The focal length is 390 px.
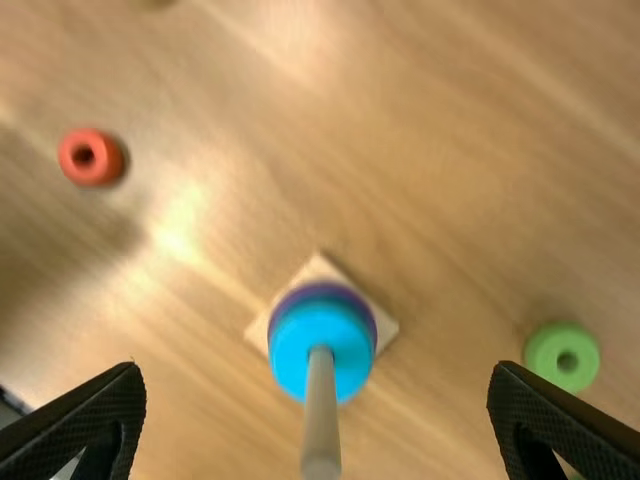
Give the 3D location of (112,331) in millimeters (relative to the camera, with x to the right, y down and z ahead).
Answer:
(-161, 72, 309)

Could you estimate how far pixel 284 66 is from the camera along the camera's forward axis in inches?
11.66

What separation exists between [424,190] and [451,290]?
82 millimetres

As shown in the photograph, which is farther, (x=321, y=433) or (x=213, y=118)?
(x=213, y=118)

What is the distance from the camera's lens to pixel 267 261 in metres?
0.305

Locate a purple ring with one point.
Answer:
[363, 303]

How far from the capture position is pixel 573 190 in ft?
0.984

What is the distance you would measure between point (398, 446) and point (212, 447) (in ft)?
0.496

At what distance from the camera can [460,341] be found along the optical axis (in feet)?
1.009

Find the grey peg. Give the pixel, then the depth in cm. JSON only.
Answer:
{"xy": [320, 421], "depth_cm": 14.7}

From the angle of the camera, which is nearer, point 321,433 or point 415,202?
point 321,433

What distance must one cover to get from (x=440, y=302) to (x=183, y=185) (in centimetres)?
22.1

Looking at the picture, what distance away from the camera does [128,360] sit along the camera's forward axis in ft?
1.016

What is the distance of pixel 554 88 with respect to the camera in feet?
0.968

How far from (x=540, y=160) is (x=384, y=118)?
0.412 feet

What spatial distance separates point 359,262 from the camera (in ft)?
0.999

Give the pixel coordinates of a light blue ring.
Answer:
[301, 350]

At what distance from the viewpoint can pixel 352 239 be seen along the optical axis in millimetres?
304

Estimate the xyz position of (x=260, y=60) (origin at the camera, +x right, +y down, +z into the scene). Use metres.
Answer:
(-0.041, -0.139, 0.296)

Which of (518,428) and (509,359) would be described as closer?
(518,428)
